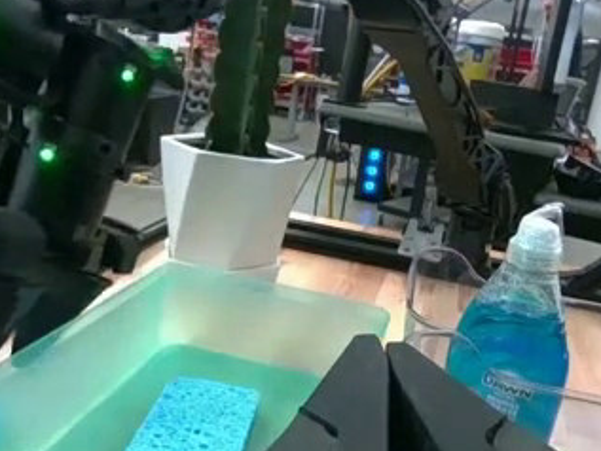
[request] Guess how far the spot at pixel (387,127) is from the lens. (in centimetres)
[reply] 104.9
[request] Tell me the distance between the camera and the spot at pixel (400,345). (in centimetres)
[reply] 9.9
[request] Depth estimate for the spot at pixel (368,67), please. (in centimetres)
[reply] 126.8
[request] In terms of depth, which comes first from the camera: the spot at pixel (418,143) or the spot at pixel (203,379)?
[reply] spot at pixel (203,379)
